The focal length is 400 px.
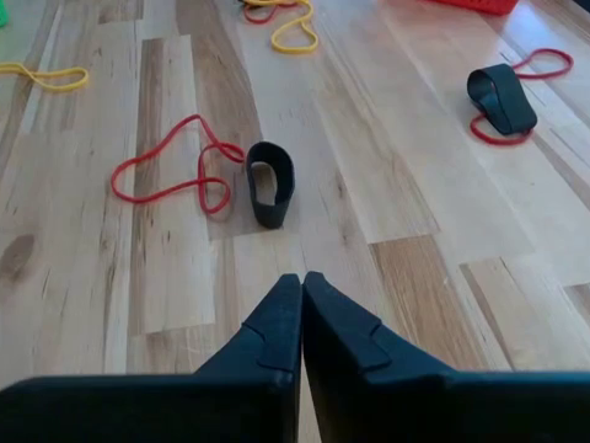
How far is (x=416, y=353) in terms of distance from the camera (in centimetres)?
6.5

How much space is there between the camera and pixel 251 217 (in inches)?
9.27

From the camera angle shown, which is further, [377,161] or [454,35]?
[454,35]

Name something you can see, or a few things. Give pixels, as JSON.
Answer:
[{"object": "red band", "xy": [165, 175]}]

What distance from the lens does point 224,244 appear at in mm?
224

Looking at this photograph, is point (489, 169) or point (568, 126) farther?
point (568, 126)

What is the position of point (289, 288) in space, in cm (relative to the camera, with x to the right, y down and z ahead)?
(-0.1, 1.5, 9.1)

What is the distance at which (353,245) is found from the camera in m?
0.23

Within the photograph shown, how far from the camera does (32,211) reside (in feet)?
0.77

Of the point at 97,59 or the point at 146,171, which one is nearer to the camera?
the point at 146,171

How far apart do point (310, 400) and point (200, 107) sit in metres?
0.22

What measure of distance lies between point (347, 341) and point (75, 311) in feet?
0.59

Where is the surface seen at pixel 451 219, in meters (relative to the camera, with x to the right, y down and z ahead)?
(0.090, -0.001, 0.238)

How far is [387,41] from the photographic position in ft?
1.15

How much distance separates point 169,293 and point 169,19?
11.51 inches

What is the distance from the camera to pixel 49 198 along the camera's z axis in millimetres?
240

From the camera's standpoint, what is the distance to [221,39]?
351 millimetres

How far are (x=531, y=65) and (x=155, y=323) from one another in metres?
0.34
